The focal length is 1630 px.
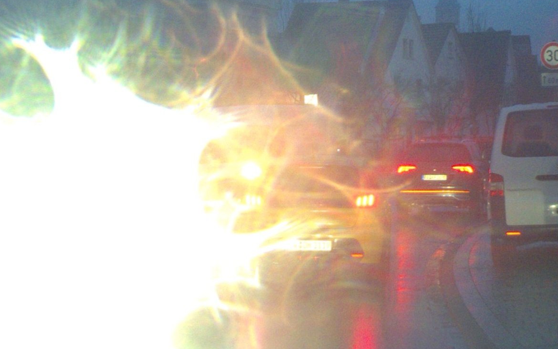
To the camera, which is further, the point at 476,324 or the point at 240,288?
the point at 240,288

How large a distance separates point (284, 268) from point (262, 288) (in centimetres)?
32

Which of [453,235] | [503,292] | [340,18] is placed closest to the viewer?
[503,292]

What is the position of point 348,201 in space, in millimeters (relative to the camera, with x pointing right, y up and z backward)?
(749, -292, -17532)

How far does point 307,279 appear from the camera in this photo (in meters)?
17.5

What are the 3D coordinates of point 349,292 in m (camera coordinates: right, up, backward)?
(0.76, -1.26, -17.48)

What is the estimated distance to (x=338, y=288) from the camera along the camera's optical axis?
17485mm

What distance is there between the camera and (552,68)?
116 feet

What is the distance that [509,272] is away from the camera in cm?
1924

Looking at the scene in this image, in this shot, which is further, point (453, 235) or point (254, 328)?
point (453, 235)

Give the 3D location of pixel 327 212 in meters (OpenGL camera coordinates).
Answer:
(0.52, -0.40, -17.53)

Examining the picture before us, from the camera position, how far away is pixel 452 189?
33619 millimetres

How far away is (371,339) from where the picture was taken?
57.6 feet

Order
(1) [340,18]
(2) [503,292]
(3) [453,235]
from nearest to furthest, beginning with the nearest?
(2) [503,292] < (3) [453,235] < (1) [340,18]

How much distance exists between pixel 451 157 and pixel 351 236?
54.1 ft

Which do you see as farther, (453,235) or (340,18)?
(340,18)

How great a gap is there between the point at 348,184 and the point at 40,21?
52645mm

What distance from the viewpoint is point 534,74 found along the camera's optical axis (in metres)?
35.3

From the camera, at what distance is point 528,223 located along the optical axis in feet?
63.2

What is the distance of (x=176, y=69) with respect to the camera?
256ft

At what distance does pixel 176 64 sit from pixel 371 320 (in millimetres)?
61295

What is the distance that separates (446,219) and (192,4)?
156 feet

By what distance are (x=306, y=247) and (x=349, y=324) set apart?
95 cm
